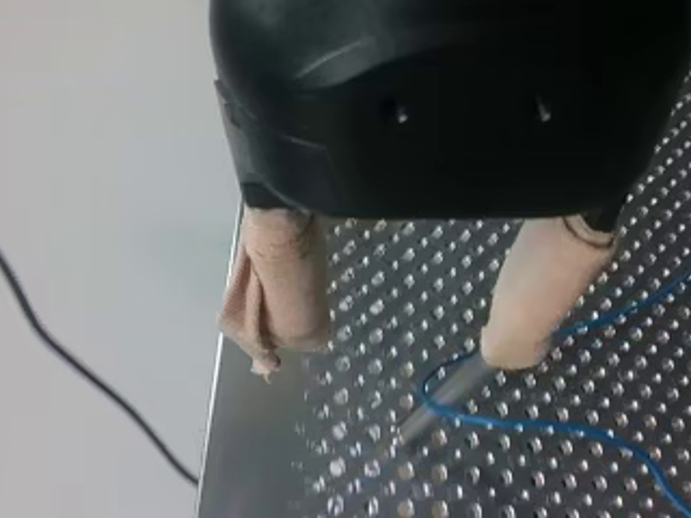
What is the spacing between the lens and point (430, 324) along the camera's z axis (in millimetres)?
420

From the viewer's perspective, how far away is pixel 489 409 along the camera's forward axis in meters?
0.400

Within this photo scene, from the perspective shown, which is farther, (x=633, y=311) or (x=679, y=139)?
(x=679, y=139)

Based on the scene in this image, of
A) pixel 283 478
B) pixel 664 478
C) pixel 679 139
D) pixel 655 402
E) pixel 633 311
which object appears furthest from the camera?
pixel 679 139

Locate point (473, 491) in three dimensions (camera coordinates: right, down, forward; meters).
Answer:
(0.075, 0.136, 0.376)

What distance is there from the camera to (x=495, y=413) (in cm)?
40.0

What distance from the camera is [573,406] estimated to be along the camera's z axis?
41.0 cm

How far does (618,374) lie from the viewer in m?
0.425

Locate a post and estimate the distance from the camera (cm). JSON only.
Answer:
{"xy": [448, 391], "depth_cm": 29.4}

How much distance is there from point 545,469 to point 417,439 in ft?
0.266

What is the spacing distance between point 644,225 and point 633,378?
124 millimetres

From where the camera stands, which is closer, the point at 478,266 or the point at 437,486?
the point at 437,486

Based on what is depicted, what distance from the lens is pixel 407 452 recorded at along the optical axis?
14.98 inches

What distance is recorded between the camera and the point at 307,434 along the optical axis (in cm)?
37.6

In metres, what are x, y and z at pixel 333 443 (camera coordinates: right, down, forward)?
(-0.007, 0.107, 0.376)

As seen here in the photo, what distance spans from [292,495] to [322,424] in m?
0.043

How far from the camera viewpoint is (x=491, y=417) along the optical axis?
397 mm

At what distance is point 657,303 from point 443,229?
0.531 ft
